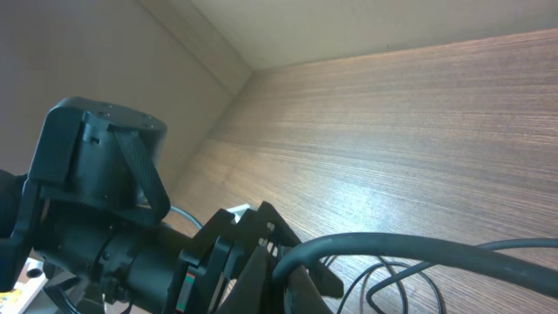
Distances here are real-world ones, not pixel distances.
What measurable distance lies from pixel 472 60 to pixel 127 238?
48.1 centimetres

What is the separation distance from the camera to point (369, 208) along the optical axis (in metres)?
0.379

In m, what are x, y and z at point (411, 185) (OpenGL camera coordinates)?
(0.173, -0.037, -0.360)

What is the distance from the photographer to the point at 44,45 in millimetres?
648

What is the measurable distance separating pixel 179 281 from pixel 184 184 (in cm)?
67.0

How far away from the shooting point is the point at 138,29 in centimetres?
74.6

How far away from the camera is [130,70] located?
0.750m

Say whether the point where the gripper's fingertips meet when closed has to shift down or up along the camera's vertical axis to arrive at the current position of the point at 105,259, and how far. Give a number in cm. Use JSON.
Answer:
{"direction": "down", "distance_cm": 3.3}

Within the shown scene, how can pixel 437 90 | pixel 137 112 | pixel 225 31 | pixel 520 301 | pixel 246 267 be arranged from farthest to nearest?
pixel 225 31, pixel 437 90, pixel 520 301, pixel 137 112, pixel 246 267

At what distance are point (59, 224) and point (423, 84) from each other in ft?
1.574

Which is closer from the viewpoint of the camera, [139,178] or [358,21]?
[139,178]

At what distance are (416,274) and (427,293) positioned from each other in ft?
0.069

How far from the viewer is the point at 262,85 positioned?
0.834 m

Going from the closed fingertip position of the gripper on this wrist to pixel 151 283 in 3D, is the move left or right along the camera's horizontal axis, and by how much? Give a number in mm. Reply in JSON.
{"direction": "left", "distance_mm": 79}

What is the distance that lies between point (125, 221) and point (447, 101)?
1.367ft

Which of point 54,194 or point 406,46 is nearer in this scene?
point 54,194

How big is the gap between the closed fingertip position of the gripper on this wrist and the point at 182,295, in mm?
101

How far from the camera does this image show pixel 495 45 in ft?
1.290

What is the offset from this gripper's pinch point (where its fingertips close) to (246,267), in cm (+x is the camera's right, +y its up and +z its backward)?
(-0.8, 0.5, 2.0)

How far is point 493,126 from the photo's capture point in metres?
0.333

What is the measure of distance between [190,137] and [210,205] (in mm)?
297

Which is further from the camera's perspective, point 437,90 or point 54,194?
point 437,90

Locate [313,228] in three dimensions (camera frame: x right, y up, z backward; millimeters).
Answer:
(55, -108, -422)

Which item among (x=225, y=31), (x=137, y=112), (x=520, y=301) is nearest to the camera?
(x=137, y=112)

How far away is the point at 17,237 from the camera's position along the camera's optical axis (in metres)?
0.168

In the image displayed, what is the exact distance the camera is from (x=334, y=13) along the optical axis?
1.824ft

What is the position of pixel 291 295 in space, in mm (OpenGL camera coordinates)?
(3, -30, -61)
